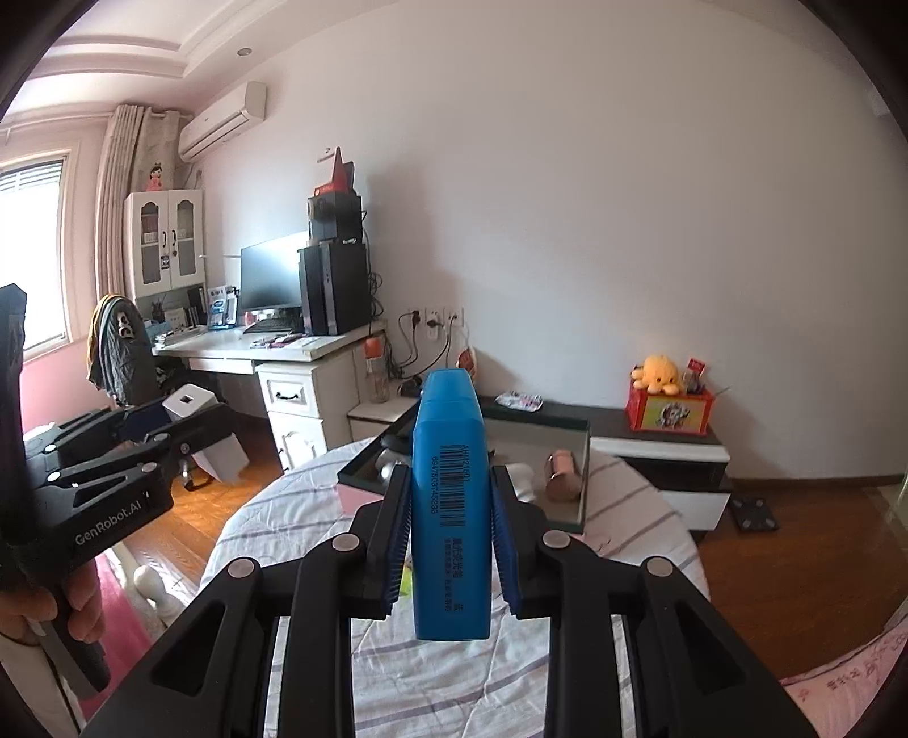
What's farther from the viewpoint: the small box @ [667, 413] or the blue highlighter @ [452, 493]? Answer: the small box
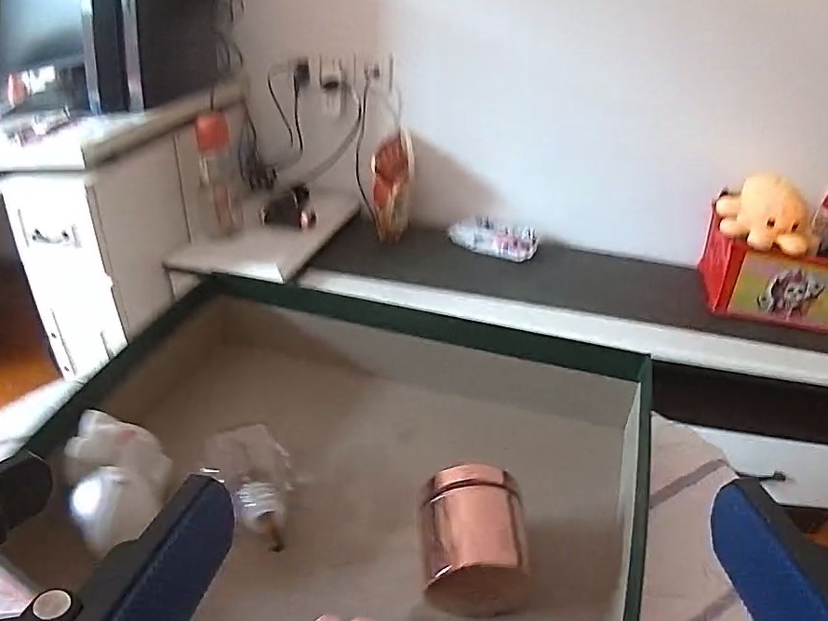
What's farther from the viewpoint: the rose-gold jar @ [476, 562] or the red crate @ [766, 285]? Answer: the red crate
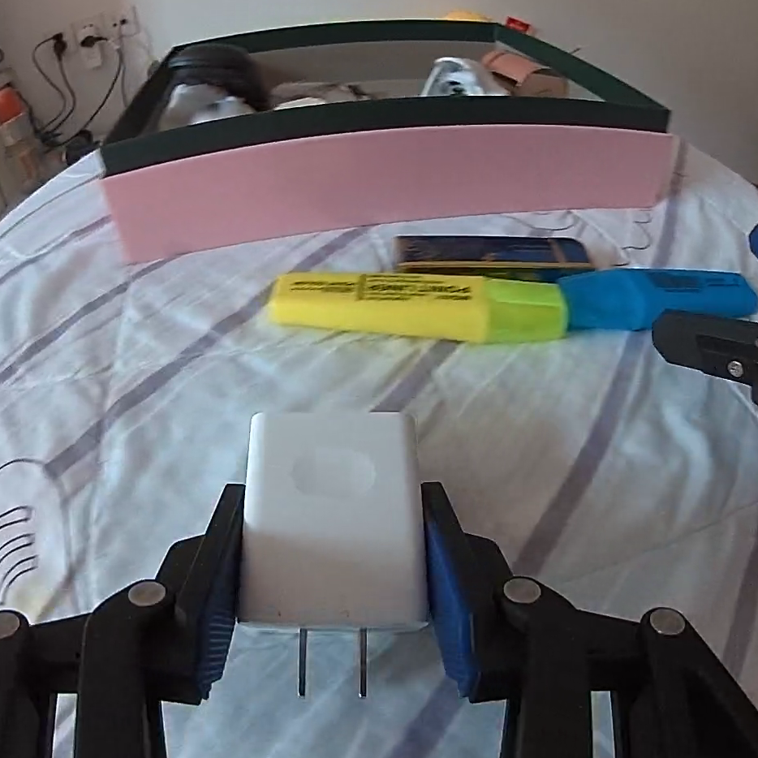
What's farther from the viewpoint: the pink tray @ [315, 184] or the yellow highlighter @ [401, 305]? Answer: the pink tray
